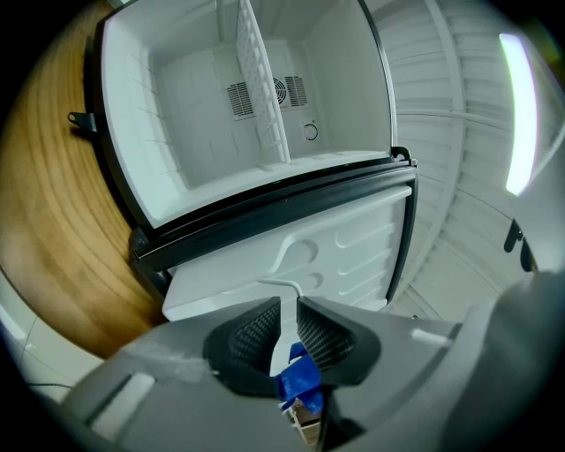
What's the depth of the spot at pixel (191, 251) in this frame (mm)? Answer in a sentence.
From the lens, the spot at pixel (191, 251) is about 124 mm away.

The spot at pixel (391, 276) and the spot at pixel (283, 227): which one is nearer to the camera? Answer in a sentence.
Between the spot at pixel (391, 276) and the spot at pixel (283, 227), the one that comes first in depth is the spot at pixel (283, 227).

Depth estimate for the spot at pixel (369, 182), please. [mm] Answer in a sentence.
Looking through the camera, the spot at pixel (369, 182) is about 152 mm away.

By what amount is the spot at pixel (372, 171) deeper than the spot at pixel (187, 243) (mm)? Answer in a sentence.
Seen from the camera, the spot at pixel (372, 171) lies further off than the spot at pixel (187, 243) by about 40 mm.

